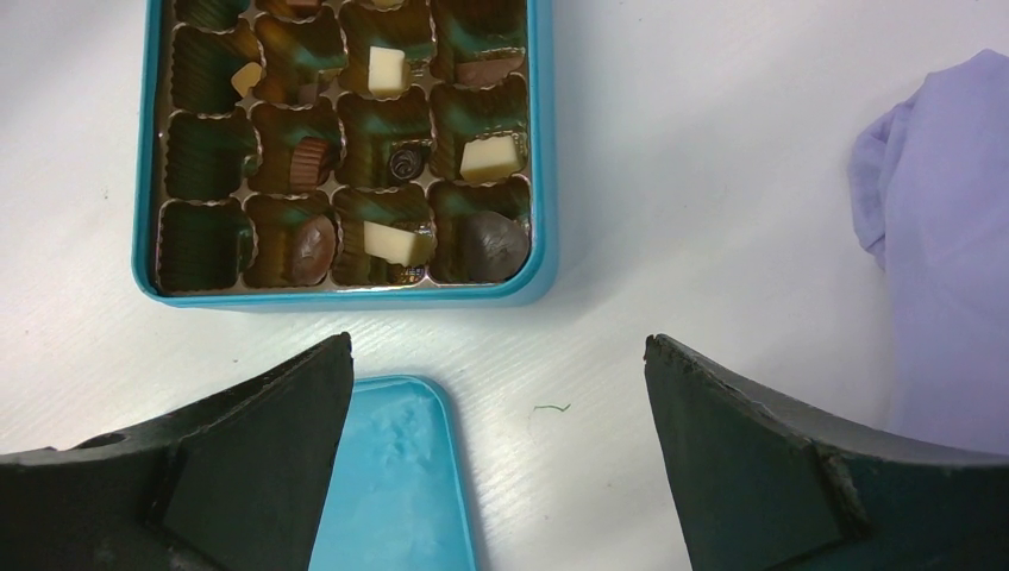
Want the dark chocolate near 313,246 farther from the image centre? Push it from which side, right or left?
Answer:
Right.
An instruction says 'move ___ from the white block near 492,161 to reach the dark chocolate near 313,246' in the camera's view. Which word would make it wrong, left or right?
Answer:
Right.
To spot the teal box near 225,211 near the end of an edge-to-edge sweep of the photo, should the sweep begin at the right or left edge?
Answer:
Right.
